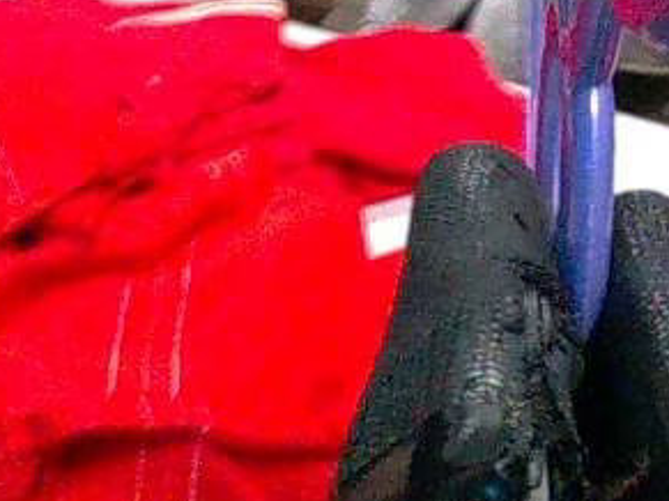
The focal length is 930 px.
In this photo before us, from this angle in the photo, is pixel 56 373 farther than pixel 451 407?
Yes

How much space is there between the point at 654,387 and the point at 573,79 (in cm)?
2.9

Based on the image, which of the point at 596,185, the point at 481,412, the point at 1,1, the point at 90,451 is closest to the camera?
the point at 481,412

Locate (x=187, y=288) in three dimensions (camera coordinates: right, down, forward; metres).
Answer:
(-0.042, 0.010, 0.287)

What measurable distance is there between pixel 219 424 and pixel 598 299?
0.190 metres

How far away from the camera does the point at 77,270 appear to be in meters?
0.276

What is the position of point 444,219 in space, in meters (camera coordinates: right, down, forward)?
(0.009, -0.003, 0.078)

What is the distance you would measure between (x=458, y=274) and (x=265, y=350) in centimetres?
21.6

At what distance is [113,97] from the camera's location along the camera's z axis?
16.64 inches

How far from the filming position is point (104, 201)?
0.962ft

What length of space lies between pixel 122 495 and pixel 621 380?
0.201 meters

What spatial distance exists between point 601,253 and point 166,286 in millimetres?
219

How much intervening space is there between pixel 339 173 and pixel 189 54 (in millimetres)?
93

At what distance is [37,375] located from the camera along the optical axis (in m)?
0.255

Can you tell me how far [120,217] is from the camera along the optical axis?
292 mm

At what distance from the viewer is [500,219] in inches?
3.00

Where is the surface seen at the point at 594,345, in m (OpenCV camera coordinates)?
(0.021, 0.008, 0.076)

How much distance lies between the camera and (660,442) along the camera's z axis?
0.202 ft

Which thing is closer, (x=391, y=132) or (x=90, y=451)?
(x=90, y=451)

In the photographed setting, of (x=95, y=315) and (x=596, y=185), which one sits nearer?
(x=596, y=185)

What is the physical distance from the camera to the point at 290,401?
275mm

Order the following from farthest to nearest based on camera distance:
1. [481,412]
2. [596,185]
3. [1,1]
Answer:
[1,1], [596,185], [481,412]

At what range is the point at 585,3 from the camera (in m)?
0.076
